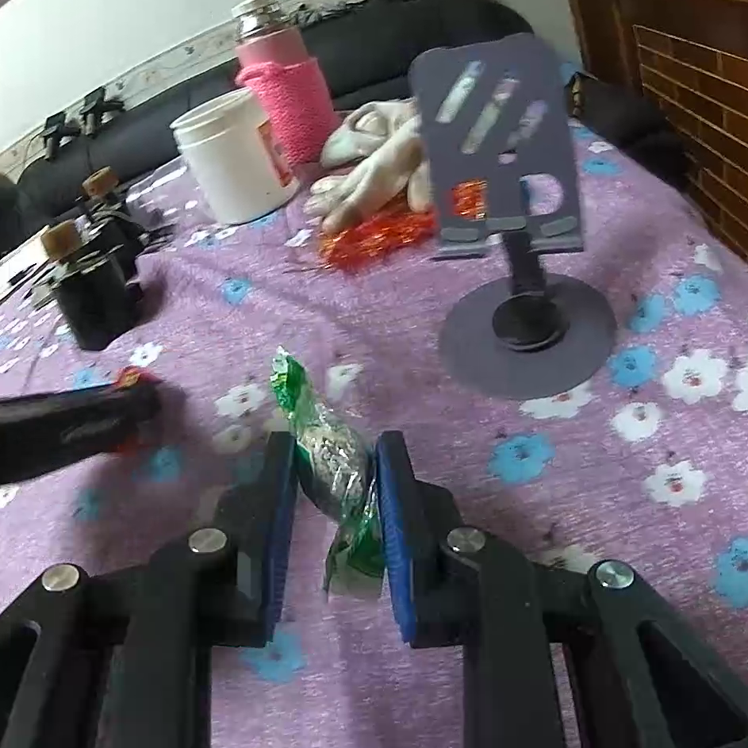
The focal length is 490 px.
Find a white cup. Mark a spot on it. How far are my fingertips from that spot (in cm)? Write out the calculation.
Where the fingertips would meet: pixel (340, 452), depth ≈ 12.9 cm
White cup: pixel (227, 143), depth ≈ 38.0 cm
Ahead = object depth - fingertip depth = 38.0 - 12.9 = 25.1 cm
Right of the fingertips ≈ -9.2 cm
Down from the fingertips ≈ -18.1 cm
Total distance = √(ahead² + right² + down²) = √(25.1² + (-9.2)² + (-18.1)²) = 32.3 cm
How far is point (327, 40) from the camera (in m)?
1.279
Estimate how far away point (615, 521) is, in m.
0.127
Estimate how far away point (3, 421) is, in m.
0.114
